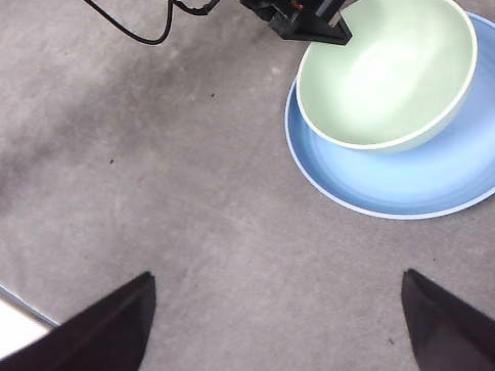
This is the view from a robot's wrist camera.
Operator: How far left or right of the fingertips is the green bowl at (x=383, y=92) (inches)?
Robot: 3.5 in right
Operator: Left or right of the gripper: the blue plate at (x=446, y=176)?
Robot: right
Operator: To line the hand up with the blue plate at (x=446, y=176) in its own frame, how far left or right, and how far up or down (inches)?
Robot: 5.1 in right, then 2.3 in down
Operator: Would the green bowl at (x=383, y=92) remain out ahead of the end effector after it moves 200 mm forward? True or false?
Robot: true
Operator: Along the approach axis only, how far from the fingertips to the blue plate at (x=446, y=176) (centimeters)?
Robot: 23.2 cm
